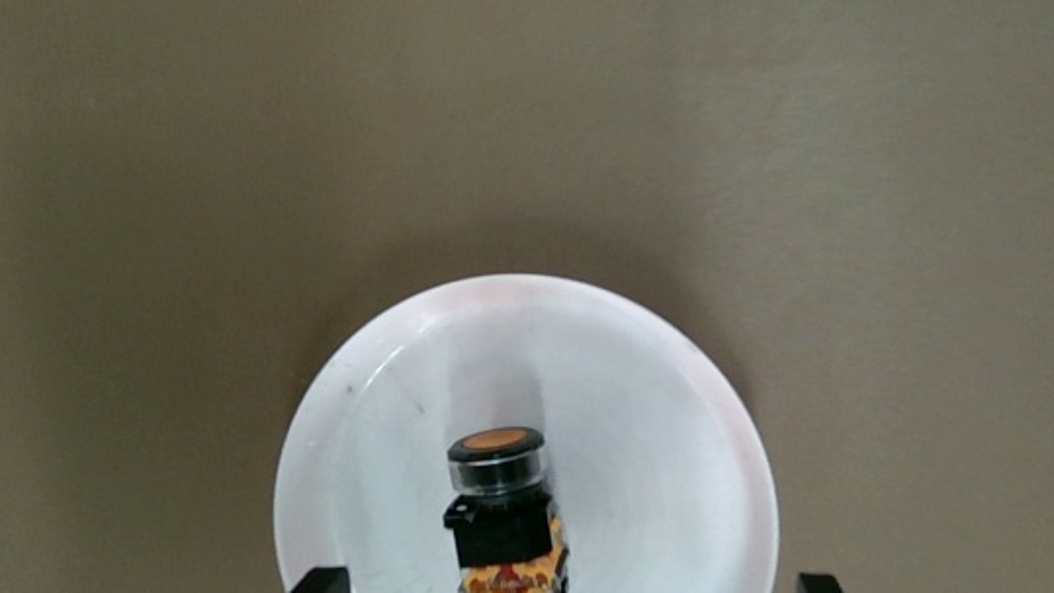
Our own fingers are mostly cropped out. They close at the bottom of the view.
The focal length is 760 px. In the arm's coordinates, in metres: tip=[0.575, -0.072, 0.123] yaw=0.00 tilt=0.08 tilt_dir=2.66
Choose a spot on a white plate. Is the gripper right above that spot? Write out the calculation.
White plate: at (661, 484)
Going straight down, the gripper lands at: (620, 452)
Gap right in the picture: about 0.015 m
Gap up in the picture: about -0.012 m
Picture right, in the arm's axes = (cos(yaw), sin(yaw)) = (cos(0.00), sin(0.00)) = (1.000, 0.000)
Picture up, in the arm's axes = (-sin(yaw), cos(yaw)) = (0.000, 1.000)
Move = gap right * picture right + gap up * picture up = 0.015 * (1.000, 0.000) + (-0.012) * (0.000, 1.000) = (0.015, -0.012) m
New position = tip + move = (0.575, -0.072) + (0.015, -0.012) = (0.590, -0.084) m
Distance to move = sqrt(0.015^2 + (-0.012)^2) = 0.019 m
Lined up (within 0.02 m)? 0.019 < 0.02, so yes
